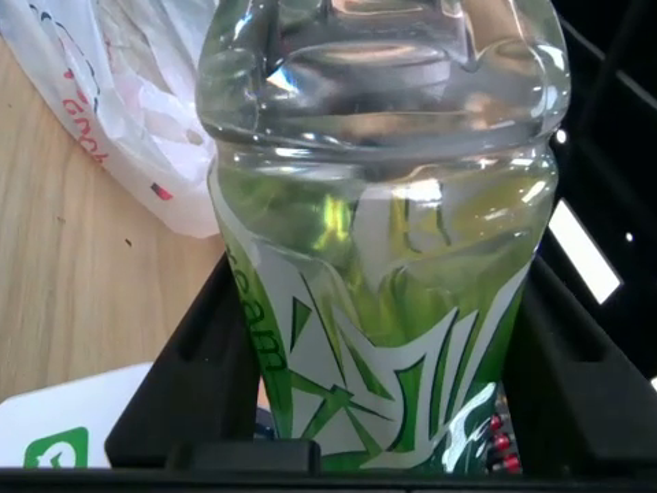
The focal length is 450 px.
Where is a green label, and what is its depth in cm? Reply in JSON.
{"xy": [58, 451], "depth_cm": 12.8}
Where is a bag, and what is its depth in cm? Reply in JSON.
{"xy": [66, 33], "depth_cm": 22.1}
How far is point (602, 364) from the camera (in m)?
0.078
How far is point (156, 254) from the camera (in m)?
0.320
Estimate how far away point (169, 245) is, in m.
0.347
